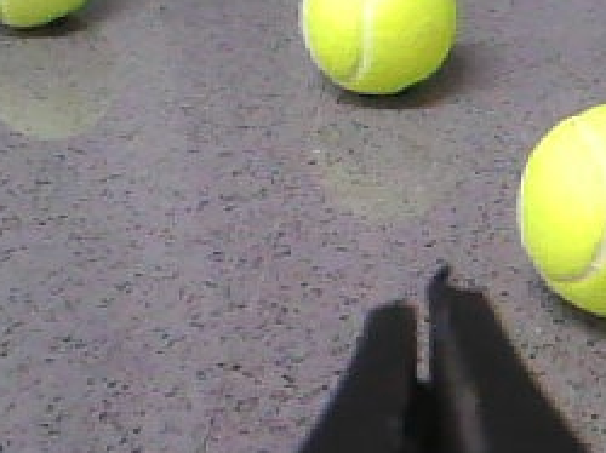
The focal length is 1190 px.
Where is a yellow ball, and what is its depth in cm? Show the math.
Pixel: (376, 13)
Edge pixels: (301, 19), (456, 19)
Apparent span = 456 - 301 = 155 px
True span ≈ 6.8 cm
Distance from the camera = focal length × true span / apparent span = 1190 × 6.8 / 155 = 52.2 cm
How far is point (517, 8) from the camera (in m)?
0.634
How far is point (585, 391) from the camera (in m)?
0.350
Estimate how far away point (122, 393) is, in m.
0.357
